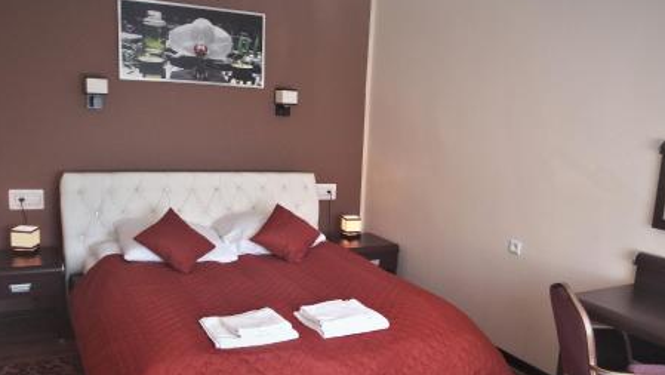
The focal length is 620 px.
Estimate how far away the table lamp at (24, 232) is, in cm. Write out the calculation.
Opposite edges: (24, 197), (23, 254)
Physical size ≈ 35.8 cm
Apparent size = √((24 - 23)² + (254 - 197)²) = 57 px
Depth = focal length × physical size / apparent size = 620 × 35.8 / 57 = 389.4 cm
